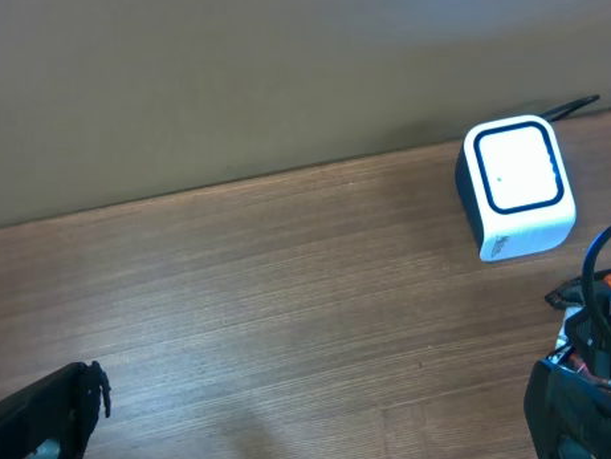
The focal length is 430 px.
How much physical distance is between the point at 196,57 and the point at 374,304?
0.295 meters

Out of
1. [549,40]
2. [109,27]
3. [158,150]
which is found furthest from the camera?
[158,150]

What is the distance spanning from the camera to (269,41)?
0.386m

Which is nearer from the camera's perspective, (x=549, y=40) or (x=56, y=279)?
(x=549, y=40)

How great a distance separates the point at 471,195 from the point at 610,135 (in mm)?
213

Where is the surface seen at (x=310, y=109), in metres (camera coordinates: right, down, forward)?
(0.006, -0.130, 0.466)

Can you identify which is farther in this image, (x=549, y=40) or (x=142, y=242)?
(x=142, y=242)

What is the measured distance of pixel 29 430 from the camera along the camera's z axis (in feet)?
0.244

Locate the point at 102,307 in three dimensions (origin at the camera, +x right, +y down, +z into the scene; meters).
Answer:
(-0.232, 0.089, 0.494)

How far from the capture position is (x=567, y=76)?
1.523ft

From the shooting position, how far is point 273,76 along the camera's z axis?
16.52 inches

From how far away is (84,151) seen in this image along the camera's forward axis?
473 mm

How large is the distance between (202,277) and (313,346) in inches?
5.94

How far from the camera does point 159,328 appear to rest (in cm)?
47.2

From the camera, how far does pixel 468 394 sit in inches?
15.64

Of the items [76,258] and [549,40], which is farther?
[76,258]

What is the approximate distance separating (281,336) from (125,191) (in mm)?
274

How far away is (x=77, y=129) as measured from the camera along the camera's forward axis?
1.458 feet

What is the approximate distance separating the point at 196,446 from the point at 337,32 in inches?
16.11

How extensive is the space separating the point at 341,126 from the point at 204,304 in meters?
0.253

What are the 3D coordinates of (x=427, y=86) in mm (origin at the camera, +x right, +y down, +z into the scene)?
(130, -152, 457)

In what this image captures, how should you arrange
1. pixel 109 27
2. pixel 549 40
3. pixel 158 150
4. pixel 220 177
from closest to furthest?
pixel 109 27, pixel 549 40, pixel 158 150, pixel 220 177

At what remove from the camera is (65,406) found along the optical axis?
3.33 inches
